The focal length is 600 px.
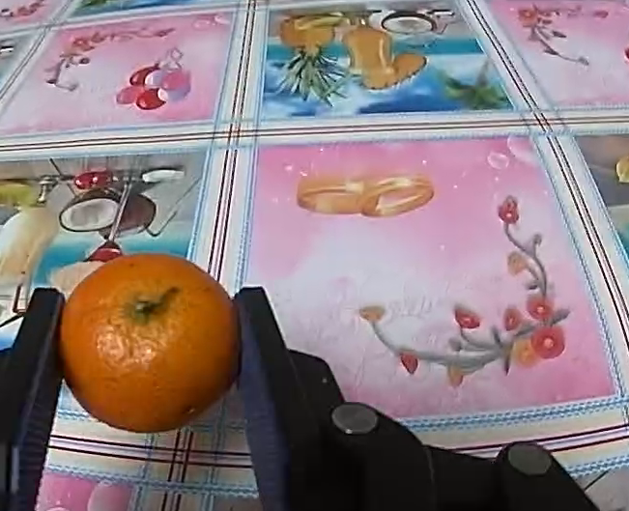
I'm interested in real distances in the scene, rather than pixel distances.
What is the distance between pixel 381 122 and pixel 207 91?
9.1 centimetres

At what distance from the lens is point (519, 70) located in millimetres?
292

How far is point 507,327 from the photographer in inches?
7.42

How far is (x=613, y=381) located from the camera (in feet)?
0.563

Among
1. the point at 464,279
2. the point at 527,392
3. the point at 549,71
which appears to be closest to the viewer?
the point at 527,392

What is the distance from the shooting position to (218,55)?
0.313m

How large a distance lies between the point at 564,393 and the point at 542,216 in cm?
7.6

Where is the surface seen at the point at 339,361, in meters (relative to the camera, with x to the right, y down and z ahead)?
(0.009, 0.033, 0.183)

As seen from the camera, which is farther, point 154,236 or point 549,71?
point 549,71

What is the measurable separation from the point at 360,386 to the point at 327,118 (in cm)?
13.7

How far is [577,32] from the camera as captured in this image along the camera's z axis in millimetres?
320

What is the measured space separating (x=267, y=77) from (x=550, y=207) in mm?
157

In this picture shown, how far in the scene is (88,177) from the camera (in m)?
0.245

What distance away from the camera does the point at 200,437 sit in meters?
0.165

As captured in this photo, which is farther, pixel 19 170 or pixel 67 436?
pixel 19 170

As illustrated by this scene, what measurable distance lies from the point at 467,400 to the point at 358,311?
0.155 ft

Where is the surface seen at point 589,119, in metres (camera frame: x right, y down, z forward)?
(0.137, -0.058, 0.262)

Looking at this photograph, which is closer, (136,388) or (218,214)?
(136,388)

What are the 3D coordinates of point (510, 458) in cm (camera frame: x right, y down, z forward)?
(3.0, 3.0, 8.1)

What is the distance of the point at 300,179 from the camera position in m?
0.240

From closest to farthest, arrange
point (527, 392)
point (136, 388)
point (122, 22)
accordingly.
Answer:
point (136, 388)
point (527, 392)
point (122, 22)

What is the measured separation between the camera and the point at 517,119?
0.263m

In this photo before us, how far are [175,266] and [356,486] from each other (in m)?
0.054
